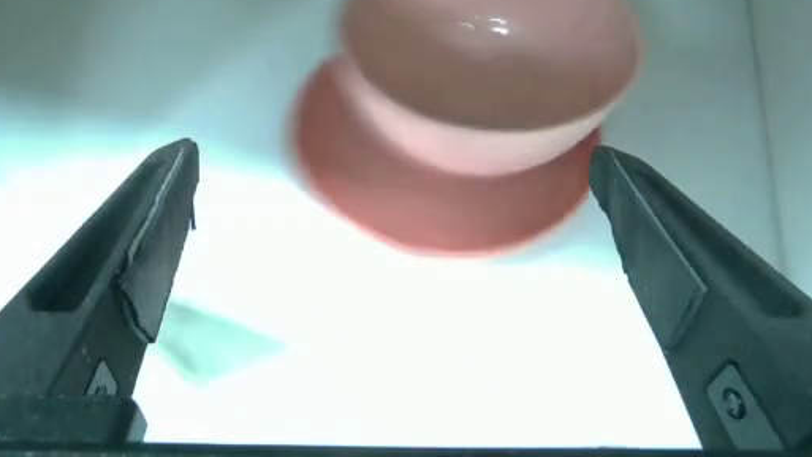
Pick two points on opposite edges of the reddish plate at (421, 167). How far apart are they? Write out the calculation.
Physical size ≈ 16.5 cm
Endpoints: (292, 132), (573, 209)
Size in the image = sqrt((573 - 292)^2 + (209 - 132)^2) = 291 px
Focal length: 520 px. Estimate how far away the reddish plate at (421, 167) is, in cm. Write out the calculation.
Depth = focal length * physical size / size in the image = 520 * 16.5 / 291 = 29.5 cm
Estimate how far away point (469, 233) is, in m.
0.271
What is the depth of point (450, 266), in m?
0.269
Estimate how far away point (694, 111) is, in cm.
33.5
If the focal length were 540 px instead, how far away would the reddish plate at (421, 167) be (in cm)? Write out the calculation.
Depth = focal length * physical size / size in the image = 540 * 16.5 / 291 = 30.6 cm
